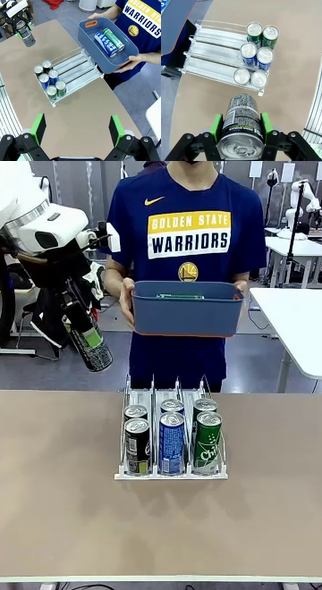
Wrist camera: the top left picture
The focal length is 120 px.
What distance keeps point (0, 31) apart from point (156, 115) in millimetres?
2267

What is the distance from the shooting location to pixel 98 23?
60.7 centimetres

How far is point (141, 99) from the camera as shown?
179.6 centimetres

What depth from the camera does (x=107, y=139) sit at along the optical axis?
63.3 cm

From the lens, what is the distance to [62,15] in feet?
7.404

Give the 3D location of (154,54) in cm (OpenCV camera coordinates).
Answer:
(39.6, -13.9, 55.6)

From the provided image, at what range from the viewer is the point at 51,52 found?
82.7 centimetres

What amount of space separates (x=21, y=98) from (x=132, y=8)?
2.662 ft

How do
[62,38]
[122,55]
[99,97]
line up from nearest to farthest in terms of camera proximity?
[122,55]
[99,97]
[62,38]

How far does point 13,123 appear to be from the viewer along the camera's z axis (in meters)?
0.716

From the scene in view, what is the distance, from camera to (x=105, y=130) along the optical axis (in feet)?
2.147

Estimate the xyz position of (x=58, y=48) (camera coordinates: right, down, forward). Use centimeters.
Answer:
(-15.6, -23.4, 85.0)

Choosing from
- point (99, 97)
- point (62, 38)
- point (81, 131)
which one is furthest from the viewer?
point (62, 38)

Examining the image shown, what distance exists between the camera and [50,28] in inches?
36.41

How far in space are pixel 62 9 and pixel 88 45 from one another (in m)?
2.331

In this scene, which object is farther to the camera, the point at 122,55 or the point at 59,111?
the point at 59,111

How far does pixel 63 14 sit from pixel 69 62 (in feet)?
6.496

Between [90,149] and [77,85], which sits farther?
[77,85]

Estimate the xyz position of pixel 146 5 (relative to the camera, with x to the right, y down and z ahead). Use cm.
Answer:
(32.2, -36.3, 44.6)

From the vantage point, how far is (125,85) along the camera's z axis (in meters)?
1.849

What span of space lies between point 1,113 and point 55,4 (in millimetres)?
2594

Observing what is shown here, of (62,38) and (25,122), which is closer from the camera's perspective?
(25,122)
